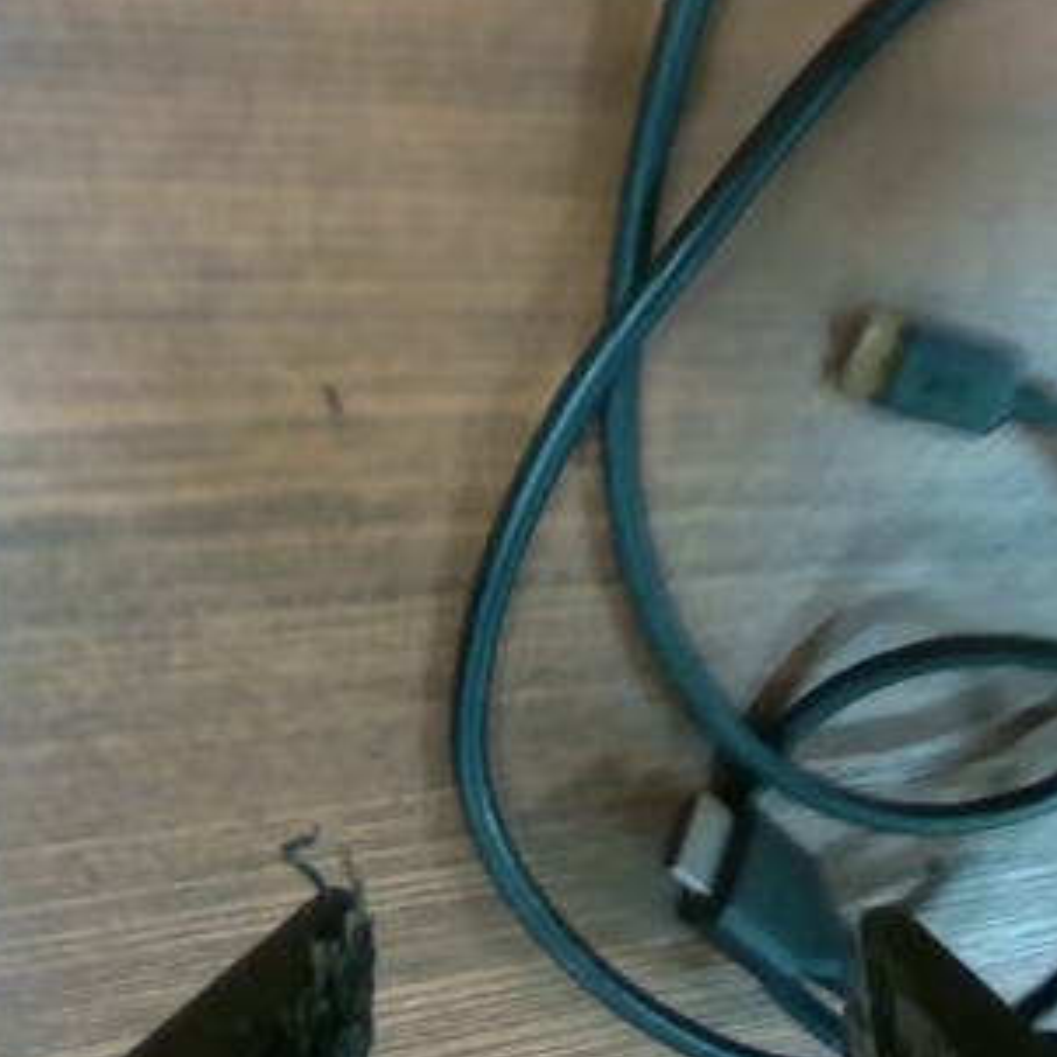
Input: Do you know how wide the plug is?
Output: About 1.6 centimeters
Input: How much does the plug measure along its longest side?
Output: About 3.1 centimeters
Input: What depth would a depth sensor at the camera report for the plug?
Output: About 17.4 centimeters
